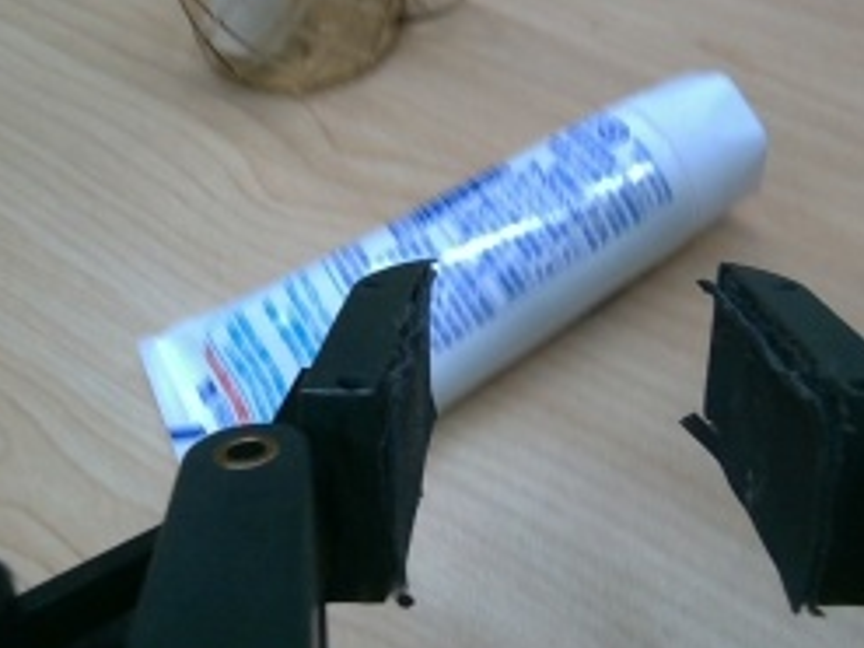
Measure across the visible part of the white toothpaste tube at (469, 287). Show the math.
Real size ≈ 4.0 cm
Edge pixels: (428, 206), (507, 362)
Size in pixels = √((507 − 428)² + (362 − 206)²) = 175 px
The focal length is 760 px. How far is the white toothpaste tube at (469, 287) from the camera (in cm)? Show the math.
Depth = focal length × real size ÷ size in pixels = 760 × 4.0 ÷ 175 = 17.4 cm
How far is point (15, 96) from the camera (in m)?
0.251
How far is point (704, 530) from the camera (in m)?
0.161
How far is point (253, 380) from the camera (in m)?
0.168
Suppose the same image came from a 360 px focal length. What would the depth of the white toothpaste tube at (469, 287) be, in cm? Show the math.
Depth = focal length × real size ÷ size in pixels = 360 × 4.0 ÷ 175 = 8.2 cm
